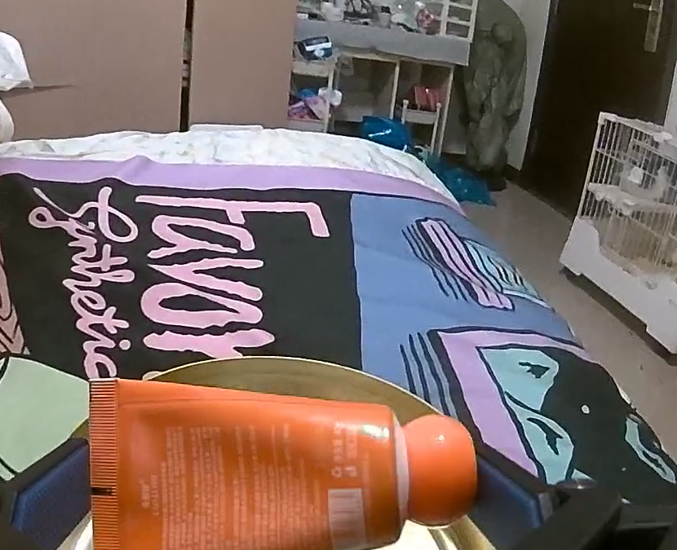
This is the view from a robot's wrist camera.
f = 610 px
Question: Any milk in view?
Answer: no

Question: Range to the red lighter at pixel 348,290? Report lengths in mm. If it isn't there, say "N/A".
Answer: N/A

Question: Point to the orange tube, then give the depth in mm. If it isn't there, say "N/A".
Answer: 267,481, 116 mm

Question: how far is the spot at pixel 607,0 from the spot at pixel 333,258 in real life
Report lengths in mm.
Answer: about 2268 mm

Question: Please report the distance between the lens and the spot at pixel 236,40. Report lengths in mm.
Answer: about 2089 mm

